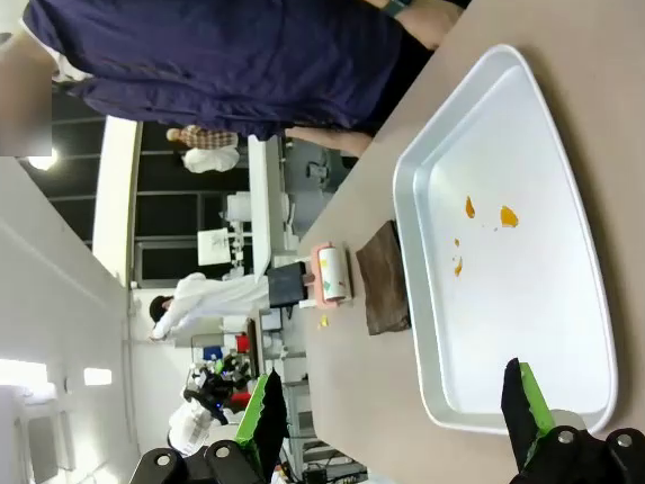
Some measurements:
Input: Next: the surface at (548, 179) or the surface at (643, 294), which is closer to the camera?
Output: The surface at (643, 294).
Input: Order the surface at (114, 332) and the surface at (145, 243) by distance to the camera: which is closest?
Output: The surface at (114, 332).
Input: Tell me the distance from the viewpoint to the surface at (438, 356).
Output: Approximately 49.6 centimetres.
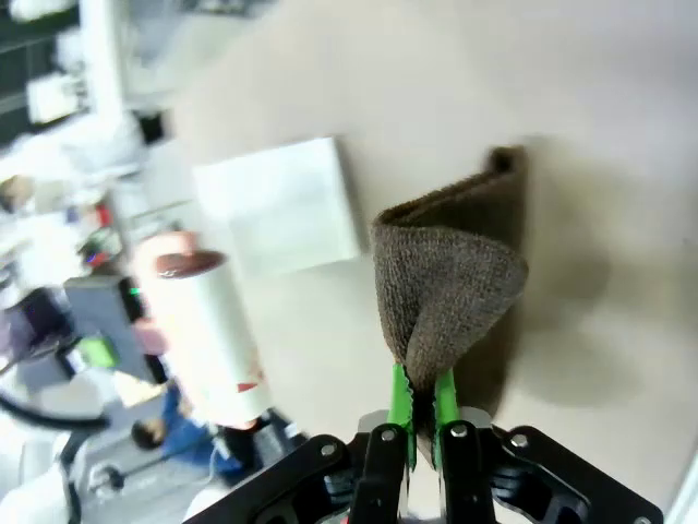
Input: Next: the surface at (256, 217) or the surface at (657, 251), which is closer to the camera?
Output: The surface at (657, 251).
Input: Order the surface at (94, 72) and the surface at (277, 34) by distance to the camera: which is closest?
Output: The surface at (277, 34).
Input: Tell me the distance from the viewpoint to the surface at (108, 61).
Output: Approximately 108.9 centimetres.
